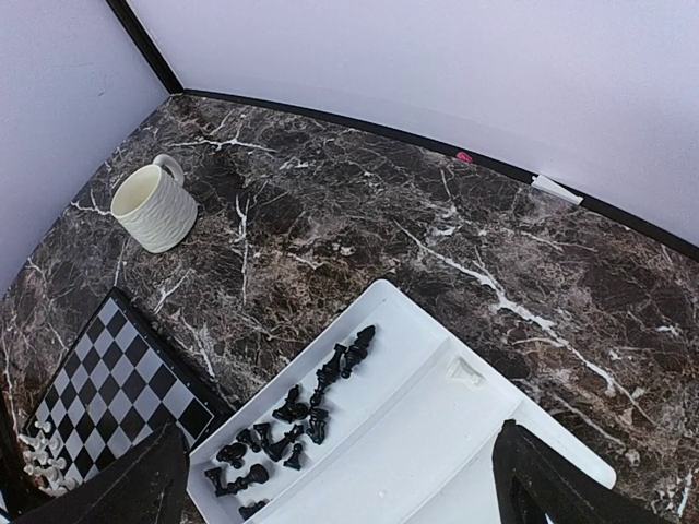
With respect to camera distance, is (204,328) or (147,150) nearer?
(204,328)

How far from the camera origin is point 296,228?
43.6cm

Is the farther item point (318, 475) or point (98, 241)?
point (98, 241)

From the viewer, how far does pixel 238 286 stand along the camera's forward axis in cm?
41.6

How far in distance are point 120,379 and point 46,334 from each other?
0.256 metres

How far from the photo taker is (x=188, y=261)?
461 millimetres

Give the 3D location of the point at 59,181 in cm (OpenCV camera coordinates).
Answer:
(-63.8, -18.4, 67.5)

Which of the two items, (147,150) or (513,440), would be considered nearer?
(513,440)

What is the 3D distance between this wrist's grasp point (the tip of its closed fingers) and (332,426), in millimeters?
232

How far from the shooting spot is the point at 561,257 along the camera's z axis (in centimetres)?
32.5

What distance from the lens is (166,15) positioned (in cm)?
57.0

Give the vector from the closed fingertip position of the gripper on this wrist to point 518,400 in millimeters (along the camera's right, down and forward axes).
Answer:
(140, 56, 165)

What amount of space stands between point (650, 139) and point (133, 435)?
608 millimetres

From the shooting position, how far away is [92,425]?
355 millimetres

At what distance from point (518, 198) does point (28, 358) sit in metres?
0.770

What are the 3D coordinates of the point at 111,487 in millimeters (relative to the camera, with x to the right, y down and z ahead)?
(-49, 48, 60)

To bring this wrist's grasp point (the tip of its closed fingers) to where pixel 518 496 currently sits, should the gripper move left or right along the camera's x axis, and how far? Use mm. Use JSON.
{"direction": "right", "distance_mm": 48}

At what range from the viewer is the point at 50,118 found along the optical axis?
1.966ft

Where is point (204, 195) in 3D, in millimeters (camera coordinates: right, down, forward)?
(-198, -98, 520)

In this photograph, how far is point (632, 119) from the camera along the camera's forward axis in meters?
0.257

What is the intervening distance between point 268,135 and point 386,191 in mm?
234

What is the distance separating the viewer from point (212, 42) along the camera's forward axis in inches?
22.55

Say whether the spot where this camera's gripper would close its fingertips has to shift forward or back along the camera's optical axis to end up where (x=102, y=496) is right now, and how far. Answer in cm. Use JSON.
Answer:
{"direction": "back", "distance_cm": 3.8}

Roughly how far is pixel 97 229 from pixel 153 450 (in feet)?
2.103

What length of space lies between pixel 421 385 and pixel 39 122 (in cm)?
86.3

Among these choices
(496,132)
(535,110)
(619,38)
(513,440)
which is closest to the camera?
(513,440)

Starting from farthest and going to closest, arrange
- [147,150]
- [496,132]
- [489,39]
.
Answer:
[147,150] > [496,132] > [489,39]
